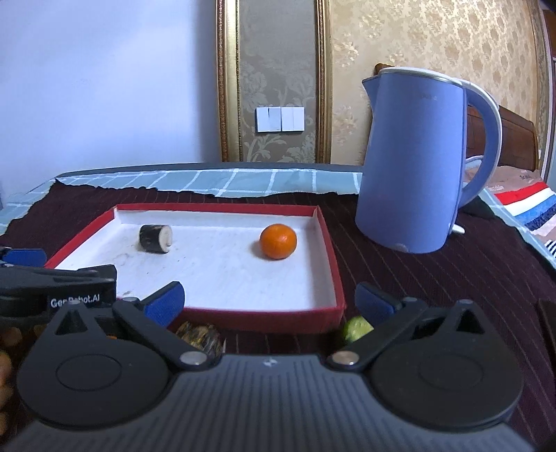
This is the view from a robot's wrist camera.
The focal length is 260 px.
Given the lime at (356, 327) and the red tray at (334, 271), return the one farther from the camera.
The red tray is further.
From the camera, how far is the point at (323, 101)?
0.860 m, roughly.
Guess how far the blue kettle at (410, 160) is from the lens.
Roughly 0.267 m from the viewpoint.
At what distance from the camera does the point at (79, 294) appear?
Roughly 0.124 m from the viewpoint.
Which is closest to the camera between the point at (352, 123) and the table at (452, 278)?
It looks like the table at (452, 278) is nearer.
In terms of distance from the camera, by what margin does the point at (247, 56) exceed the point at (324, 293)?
By about 0.519 m.
